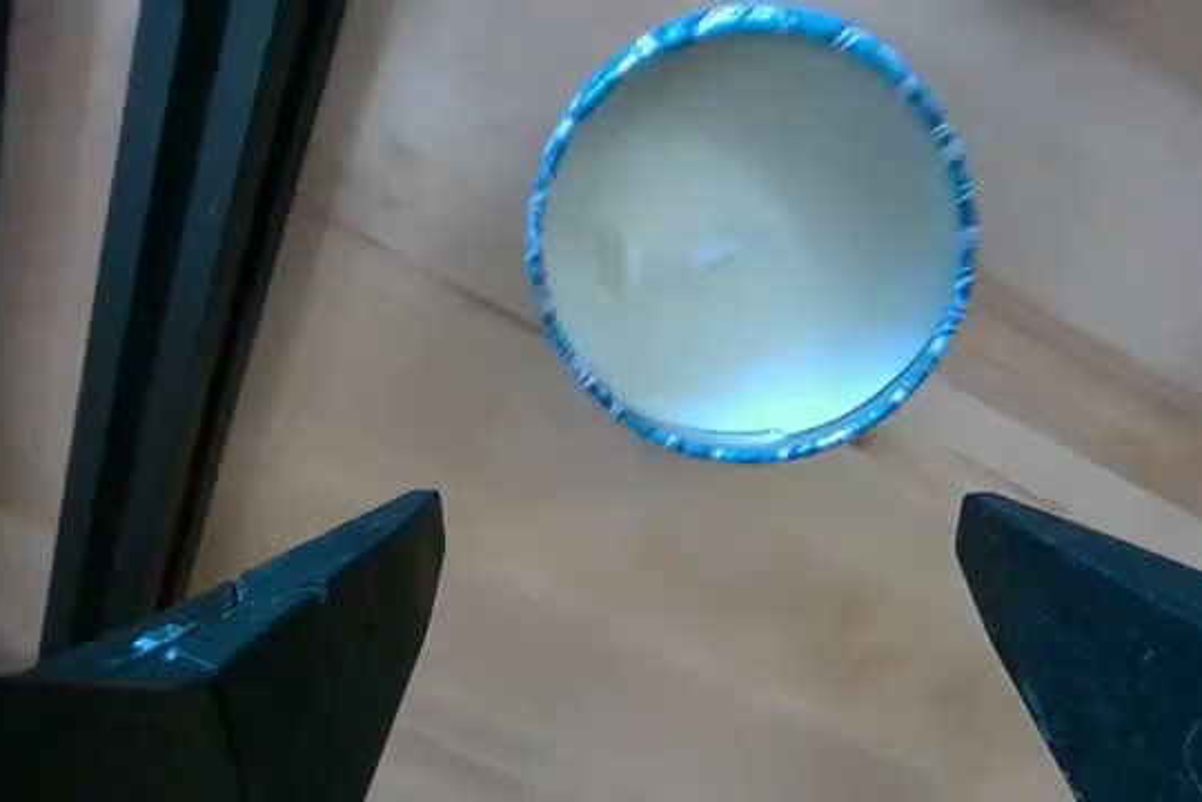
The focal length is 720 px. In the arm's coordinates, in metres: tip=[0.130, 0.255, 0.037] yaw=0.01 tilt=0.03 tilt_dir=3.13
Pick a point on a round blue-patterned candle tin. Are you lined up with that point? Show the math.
Round blue-patterned candle tin: pixel (753, 226)
Where the gripper would land: (689, 439)
Error right in the image ≈ 0.006 m
Error up in the image ≈ 0.045 m
Image right, in the arm's axes = (cos(yaw), sin(yaw)) = (cos(0.01), sin(0.01)) = (1.000, 0.010)
Image up, in the arm's axes = (-sin(yaw), cos(yaw)) = (-0.010, 1.000)
Move = error right × image right + error up × image up = 0.006 × (1.000, 0.010) + 0.045 × (-0.010, 1.000) = (0.006, 0.045) m
Goal = tip + move = (0.130, 0.255) + (0.006, 0.045) = (0.136, 0.300) m
Length of the move = √(0.006² + 0.045²) = 0.045 m
Lined up (within 0.02 m)? 0.045 ≥ 0.02, so no
